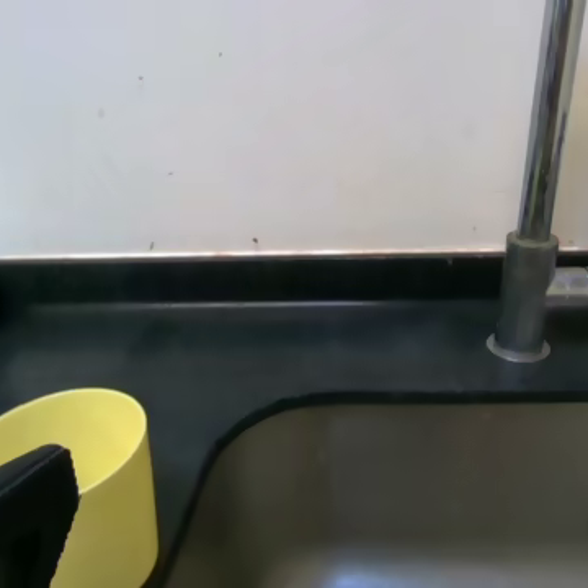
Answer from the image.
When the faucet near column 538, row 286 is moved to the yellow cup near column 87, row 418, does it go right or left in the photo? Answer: left
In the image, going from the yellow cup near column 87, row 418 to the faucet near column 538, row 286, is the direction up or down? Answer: up
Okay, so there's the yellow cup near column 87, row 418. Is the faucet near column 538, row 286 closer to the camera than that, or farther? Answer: farther
